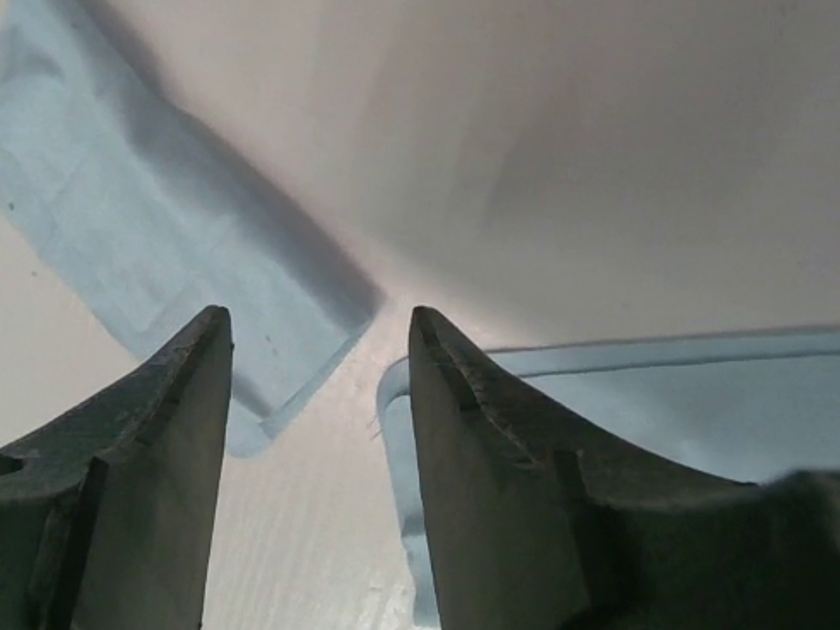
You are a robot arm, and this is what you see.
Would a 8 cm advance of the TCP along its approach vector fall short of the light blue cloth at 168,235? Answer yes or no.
No

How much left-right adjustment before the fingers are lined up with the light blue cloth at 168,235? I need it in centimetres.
left 4.1

